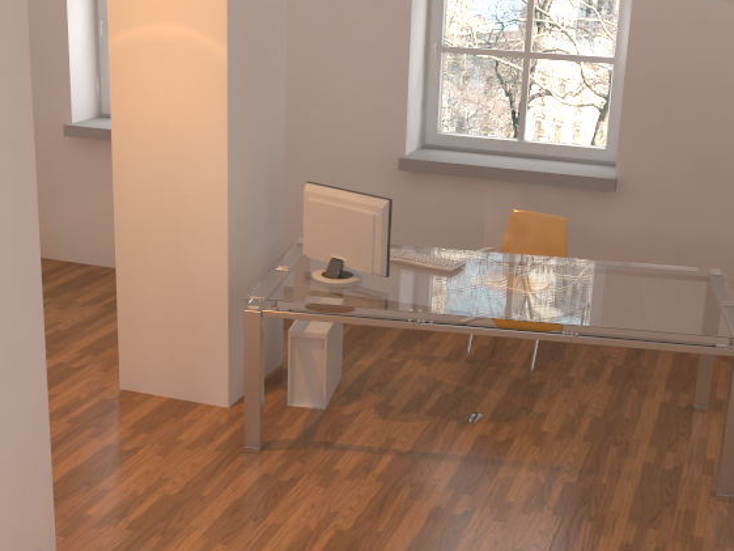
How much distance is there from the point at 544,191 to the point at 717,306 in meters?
1.90

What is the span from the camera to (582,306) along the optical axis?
17.3 ft

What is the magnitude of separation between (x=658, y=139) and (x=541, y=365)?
1.48 meters

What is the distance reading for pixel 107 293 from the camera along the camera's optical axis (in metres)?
7.64

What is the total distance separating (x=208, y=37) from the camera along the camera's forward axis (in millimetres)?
5409

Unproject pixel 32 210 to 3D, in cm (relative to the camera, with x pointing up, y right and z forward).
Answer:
(23, -118, 410)

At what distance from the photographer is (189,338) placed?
588cm

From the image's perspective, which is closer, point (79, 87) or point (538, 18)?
point (79, 87)

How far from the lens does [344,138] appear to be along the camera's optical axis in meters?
7.38

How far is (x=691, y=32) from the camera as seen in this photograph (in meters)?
6.52

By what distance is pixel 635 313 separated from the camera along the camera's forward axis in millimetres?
5204

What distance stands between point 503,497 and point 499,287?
1024 mm

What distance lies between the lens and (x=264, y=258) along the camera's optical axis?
6117 millimetres

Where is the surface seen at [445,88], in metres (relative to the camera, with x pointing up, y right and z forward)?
(1.49, 0.62, 9.24)

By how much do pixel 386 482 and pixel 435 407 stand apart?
2.95ft

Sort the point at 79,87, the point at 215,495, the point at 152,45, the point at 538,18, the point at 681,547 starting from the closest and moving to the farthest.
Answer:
the point at 681,547 < the point at 215,495 < the point at 152,45 < the point at 79,87 < the point at 538,18

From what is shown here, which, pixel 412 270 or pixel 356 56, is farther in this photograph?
pixel 356 56

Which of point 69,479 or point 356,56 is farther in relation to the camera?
point 356,56

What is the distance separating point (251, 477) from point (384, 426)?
844 mm

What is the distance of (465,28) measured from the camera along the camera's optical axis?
9.05 meters

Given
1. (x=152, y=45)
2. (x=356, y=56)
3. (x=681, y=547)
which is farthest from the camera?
(x=356, y=56)

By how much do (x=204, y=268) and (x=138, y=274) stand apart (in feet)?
1.26

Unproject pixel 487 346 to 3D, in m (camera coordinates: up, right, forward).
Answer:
(-0.42, 0.72, 6.92)
